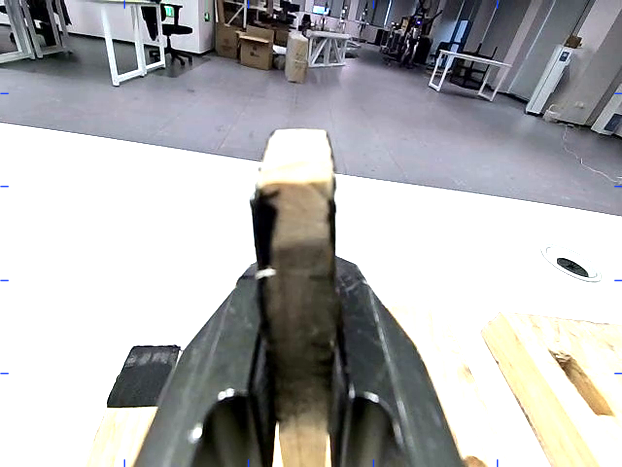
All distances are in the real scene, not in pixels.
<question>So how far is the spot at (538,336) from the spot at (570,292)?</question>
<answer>129 mm</answer>
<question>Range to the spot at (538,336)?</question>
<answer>186 mm</answer>
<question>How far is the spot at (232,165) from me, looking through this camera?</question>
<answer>355 mm</answer>
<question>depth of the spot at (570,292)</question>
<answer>272 mm</answer>
